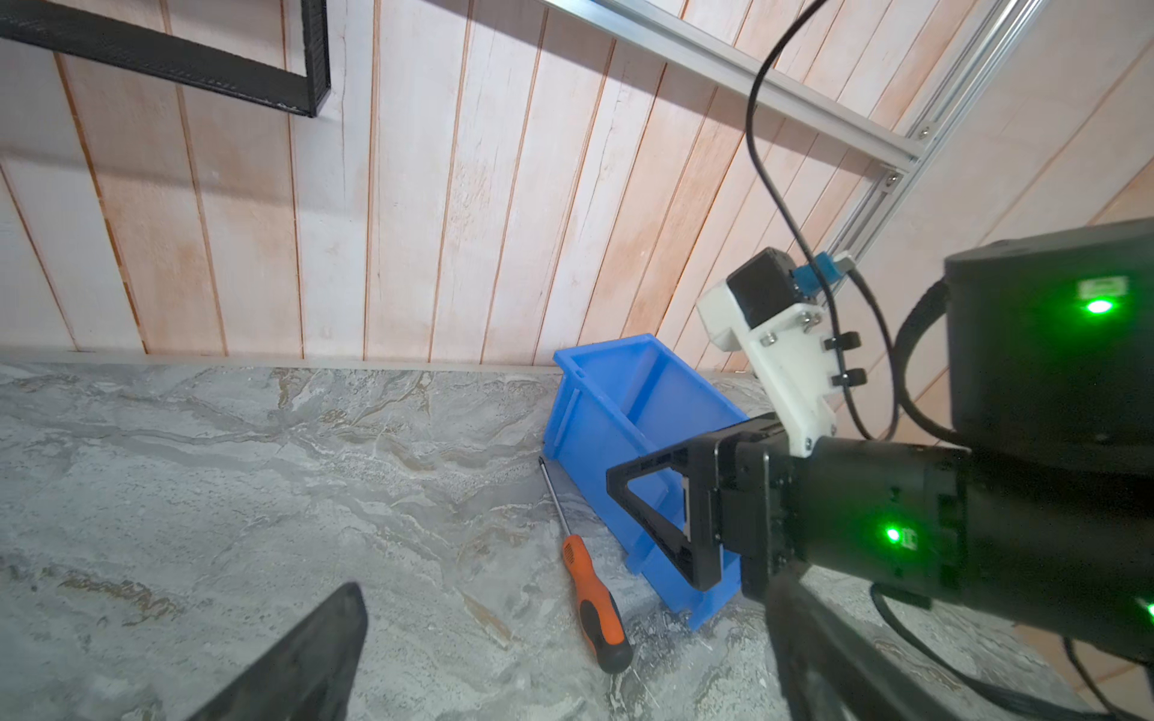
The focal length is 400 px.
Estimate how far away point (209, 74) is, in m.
0.232
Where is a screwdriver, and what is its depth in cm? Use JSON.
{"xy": [589, 593], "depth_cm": 31.6}
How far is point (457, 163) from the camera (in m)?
0.423
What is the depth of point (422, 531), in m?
0.341
